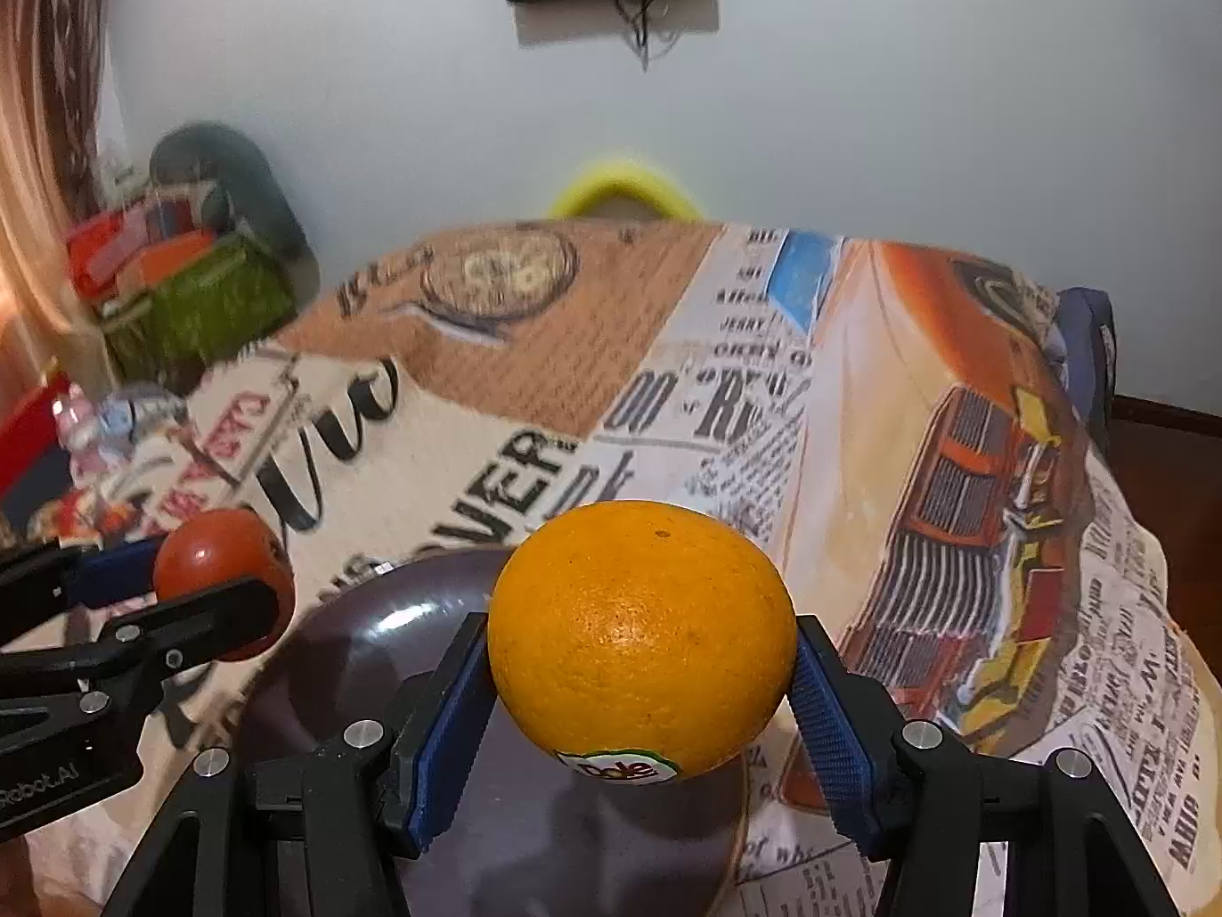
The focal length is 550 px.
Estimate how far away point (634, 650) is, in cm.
8.9
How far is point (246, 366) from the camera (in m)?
0.36
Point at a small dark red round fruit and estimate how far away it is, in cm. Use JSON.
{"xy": [220, 546], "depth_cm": 12.1}
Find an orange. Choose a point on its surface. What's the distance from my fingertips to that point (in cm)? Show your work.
Where the fingertips would meet: pixel (642, 642), depth ≈ 12.9 cm
Orange: pixel (641, 634), depth ≈ 9.0 cm
Forward = object depth − fingertip depth = 9.0 − 12.9 = -3.9 cm
Right of the fingertips ≈ 0.0 cm
Down from the fingertips ≈ -1.2 cm
Distance = √(forward² + right² + down²) = √((-3.9)² + 0.0² + (-1.2)²) = 4.1 cm
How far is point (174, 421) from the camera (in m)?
0.31
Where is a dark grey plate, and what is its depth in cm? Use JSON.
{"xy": [562, 888], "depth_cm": 14.1}
